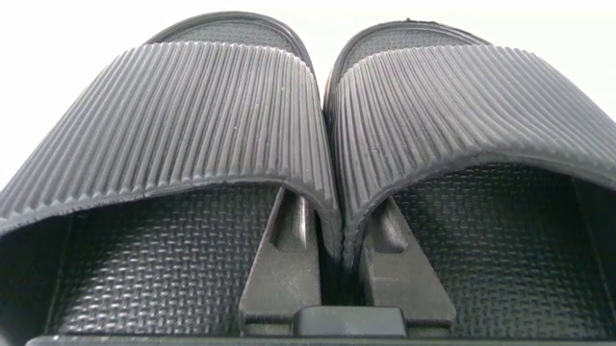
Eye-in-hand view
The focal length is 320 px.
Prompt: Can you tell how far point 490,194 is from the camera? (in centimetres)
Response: 10.4 centimetres

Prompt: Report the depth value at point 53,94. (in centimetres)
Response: 27.4 centimetres

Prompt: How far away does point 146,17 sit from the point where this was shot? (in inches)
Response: 13.0 inches

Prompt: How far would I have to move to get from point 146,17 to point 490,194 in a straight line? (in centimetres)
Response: 36.4 centimetres

